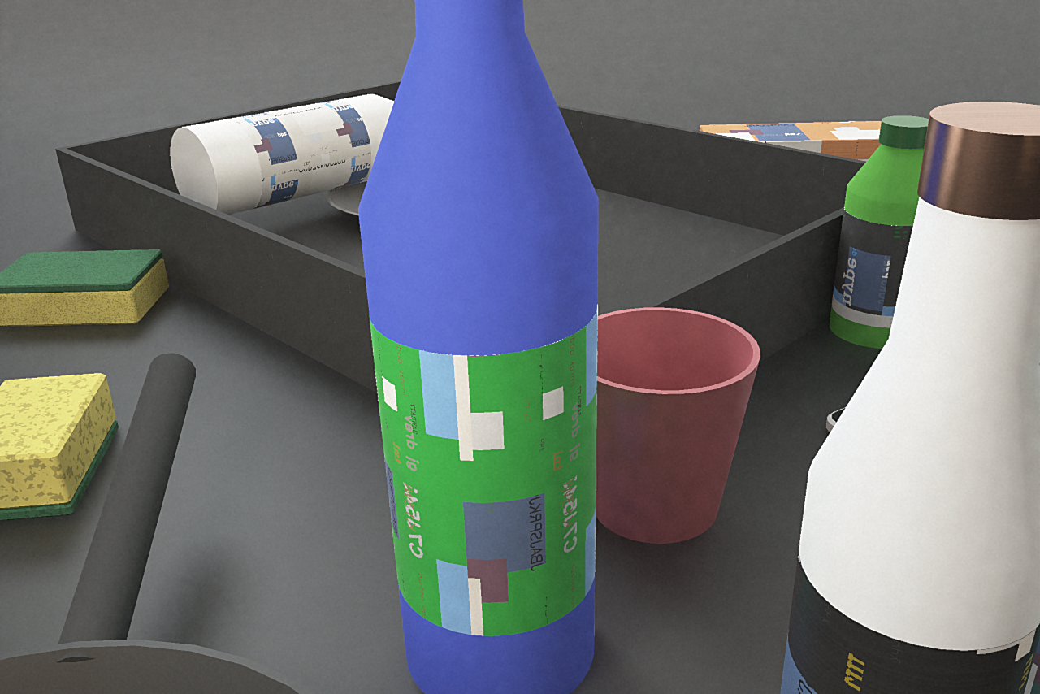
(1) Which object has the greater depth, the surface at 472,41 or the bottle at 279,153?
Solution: The bottle at 279,153
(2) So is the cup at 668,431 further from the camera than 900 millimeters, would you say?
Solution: No
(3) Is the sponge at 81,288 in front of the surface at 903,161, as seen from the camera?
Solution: No
